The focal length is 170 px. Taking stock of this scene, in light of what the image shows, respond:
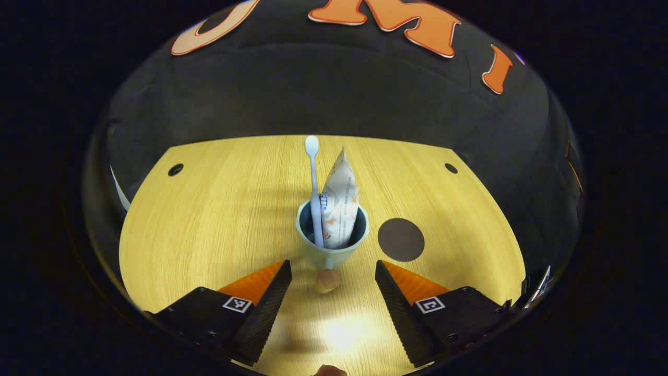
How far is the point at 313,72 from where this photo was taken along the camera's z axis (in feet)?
1.022

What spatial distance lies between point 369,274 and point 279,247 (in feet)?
0.524

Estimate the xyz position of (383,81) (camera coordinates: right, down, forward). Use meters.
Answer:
(0.138, -0.339, 0.348)

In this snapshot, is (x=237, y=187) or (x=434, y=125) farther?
(x=434, y=125)

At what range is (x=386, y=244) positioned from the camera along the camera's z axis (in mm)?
279

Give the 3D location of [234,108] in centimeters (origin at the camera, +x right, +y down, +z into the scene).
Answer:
(-27.8, -26.4, 35.8)

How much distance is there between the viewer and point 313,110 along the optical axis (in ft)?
1.387

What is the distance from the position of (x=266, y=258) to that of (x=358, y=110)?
1.586 ft

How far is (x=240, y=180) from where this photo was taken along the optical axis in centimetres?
36.2

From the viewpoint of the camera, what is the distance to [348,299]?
0.206 metres

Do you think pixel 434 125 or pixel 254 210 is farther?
pixel 434 125

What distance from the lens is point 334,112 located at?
0.438 meters

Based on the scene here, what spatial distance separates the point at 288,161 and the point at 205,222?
10.44 inches

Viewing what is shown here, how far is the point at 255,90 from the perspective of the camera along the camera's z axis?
32.5 centimetres

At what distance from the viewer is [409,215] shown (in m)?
0.331

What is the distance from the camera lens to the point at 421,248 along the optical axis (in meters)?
0.274

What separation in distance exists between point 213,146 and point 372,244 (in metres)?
0.558

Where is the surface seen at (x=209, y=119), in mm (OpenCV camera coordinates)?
(-378, -248, 361)

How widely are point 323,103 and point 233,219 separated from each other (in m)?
0.400

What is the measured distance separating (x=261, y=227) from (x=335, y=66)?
44.8 centimetres

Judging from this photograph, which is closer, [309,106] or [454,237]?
[454,237]
